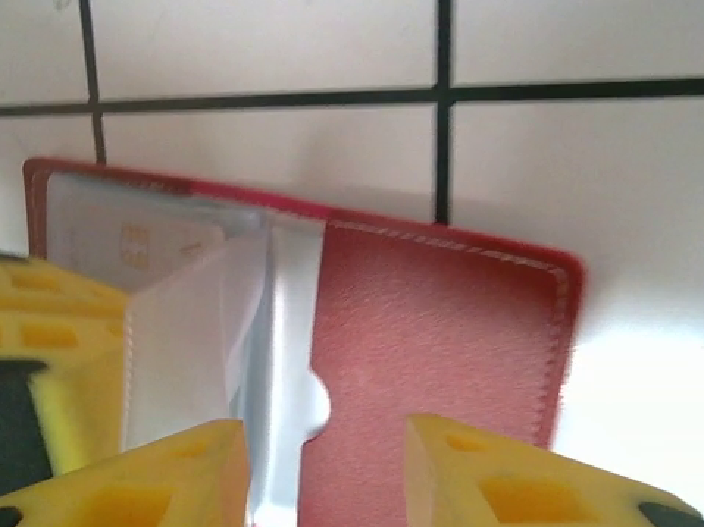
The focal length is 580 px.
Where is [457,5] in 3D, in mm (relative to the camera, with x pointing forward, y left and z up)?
(123, -23, 55)

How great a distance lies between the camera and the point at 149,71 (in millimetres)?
151

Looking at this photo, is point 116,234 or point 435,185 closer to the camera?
point 435,185

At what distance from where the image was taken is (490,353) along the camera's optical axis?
137 mm

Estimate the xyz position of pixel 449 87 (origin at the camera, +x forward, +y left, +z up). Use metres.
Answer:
(0.128, -0.021, 0.039)

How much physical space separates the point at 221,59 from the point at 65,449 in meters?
0.098

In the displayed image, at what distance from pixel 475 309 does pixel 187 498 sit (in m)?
0.085

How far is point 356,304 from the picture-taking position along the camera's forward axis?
0.146 meters

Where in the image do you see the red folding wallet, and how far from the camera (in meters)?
(429, 363), 0.143 meters

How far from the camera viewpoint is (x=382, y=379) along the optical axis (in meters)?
0.149

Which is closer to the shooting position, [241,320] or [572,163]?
[572,163]

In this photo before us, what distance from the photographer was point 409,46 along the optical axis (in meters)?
0.128

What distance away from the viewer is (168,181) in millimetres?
158

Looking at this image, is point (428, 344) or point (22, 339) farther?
point (428, 344)

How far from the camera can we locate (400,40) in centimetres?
12.9

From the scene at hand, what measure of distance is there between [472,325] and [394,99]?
0.181 feet

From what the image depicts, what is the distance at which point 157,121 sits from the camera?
6.08 inches
